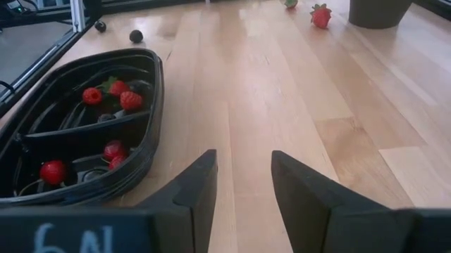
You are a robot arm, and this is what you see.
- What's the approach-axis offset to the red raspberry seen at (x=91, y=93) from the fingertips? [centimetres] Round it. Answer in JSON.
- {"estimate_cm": 21}
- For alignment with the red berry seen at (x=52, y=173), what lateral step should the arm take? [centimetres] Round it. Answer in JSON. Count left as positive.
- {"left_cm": 17}
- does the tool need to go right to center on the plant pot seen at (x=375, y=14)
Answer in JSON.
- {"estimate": true}
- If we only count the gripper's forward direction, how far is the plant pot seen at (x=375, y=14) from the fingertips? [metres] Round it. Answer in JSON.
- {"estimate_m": 0.32}
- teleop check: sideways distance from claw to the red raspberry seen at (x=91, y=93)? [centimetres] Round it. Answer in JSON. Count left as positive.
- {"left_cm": 19}
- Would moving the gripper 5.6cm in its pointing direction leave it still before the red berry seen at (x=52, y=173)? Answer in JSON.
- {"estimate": true}
